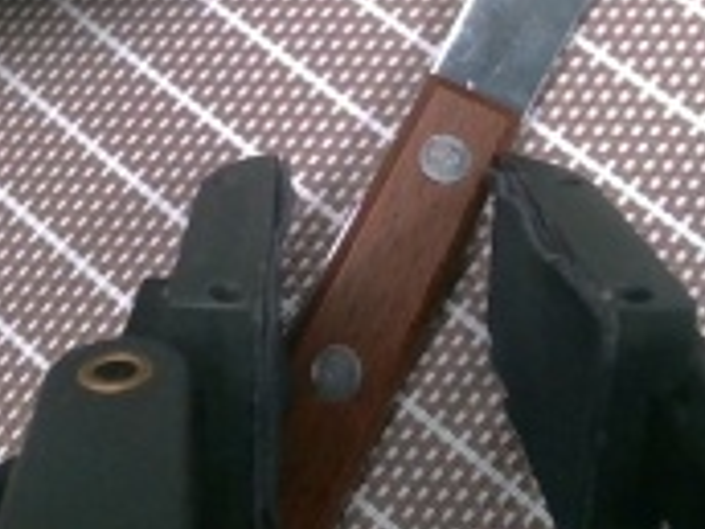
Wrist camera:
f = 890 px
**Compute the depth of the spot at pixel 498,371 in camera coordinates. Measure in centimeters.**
10.8

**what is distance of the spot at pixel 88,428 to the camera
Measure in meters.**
0.063

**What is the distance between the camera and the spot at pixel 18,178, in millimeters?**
120

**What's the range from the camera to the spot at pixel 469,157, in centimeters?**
9.6

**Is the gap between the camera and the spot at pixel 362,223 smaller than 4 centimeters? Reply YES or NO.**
NO

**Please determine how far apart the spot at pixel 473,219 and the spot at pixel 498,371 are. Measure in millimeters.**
21

